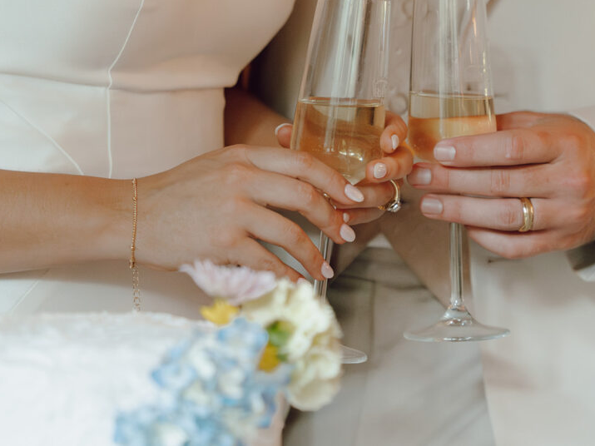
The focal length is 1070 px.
Estimate the gold chain bracelet's real width, not how big it looks in the image. Report lengths in cm. Answer: 0.2 centimetres.
Estimate the distance between the camera and the champagne flute at <344, 92>. Report lengths in cm. Answer: 62.6 centimetres.
What distance is there between the champagne flute at <344, 92> and the gold chain bracelet at <134, 255>? Report lengths in cm. Answer: 15.9 centimetres.
